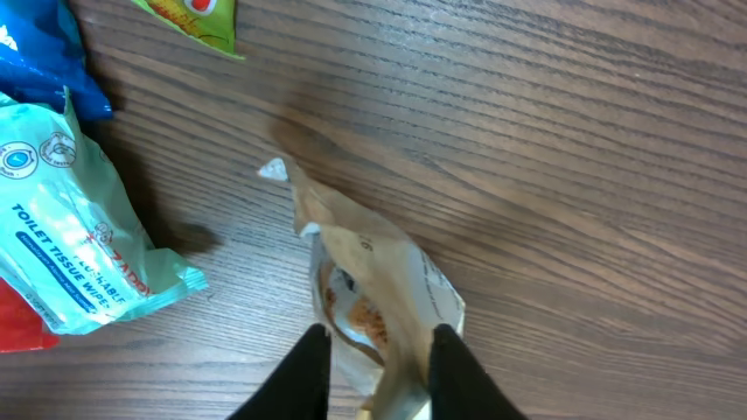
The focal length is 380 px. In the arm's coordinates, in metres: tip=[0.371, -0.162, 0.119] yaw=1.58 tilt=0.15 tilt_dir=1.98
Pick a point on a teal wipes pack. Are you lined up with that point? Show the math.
Teal wipes pack: at (84, 266)
Where the gripper would land: (341, 183)
Error right in the picture ≈ -0.116 m
Error up in the picture ≈ -0.020 m
Picture right, in the arm's axes = (cos(yaw), sin(yaw)) = (cos(1.58), sin(1.58)) = (-0.009, 1.000)
Picture up, in the arm's axes = (-sin(yaw), cos(yaw)) = (-1.000, -0.009)
Move = error right × picture right + error up × picture up = -0.116 × (-0.009, 1.000) + (-0.020) × (-1.000, -0.009) = (0.021, -0.116) m
New position = tip + move = (0.371, -0.162) + (0.021, -0.116) = (0.392, -0.278) m
Length of the move = √(0.021² + (-0.116)²) = 0.118 m
Lined up (within 0.02 m)? 0.118 ≥ 0.02, so no
